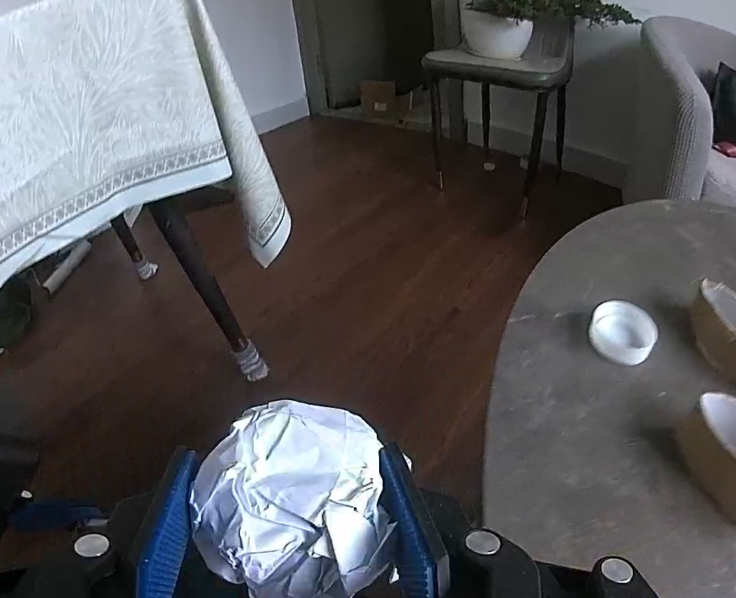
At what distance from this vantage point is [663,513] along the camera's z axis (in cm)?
12.6

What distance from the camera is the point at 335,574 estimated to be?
0.283 feet

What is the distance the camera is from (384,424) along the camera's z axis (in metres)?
0.795

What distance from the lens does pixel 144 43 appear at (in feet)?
1.417

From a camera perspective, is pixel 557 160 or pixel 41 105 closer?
pixel 41 105

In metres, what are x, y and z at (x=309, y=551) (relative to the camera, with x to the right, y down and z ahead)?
(-0.011, 0.052, 0.086)

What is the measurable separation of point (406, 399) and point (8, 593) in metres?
0.810

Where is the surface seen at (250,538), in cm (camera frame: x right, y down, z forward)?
(-2.3, 5.0, 8.6)

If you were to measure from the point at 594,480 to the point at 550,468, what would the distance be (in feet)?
0.057

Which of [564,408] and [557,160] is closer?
[564,408]

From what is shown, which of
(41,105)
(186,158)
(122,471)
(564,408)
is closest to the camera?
(564,408)

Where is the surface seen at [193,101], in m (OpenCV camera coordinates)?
(-0.197, -0.240, 0.496)

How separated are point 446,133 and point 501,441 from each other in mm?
1954

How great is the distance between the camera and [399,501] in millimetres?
92

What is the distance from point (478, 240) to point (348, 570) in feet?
4.036

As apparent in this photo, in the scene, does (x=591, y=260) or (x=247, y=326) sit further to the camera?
(x=247, y=326)

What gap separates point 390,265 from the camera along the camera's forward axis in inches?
46.36

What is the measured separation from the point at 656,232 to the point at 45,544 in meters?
0.911

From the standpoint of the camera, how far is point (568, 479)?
0.141m

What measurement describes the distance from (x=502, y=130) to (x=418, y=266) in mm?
909

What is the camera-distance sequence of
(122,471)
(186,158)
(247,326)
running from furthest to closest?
1. (247,326)
2. (122,471)
3. (186,158)

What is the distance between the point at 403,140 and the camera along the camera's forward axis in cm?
192.0

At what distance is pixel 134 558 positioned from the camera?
64 mm
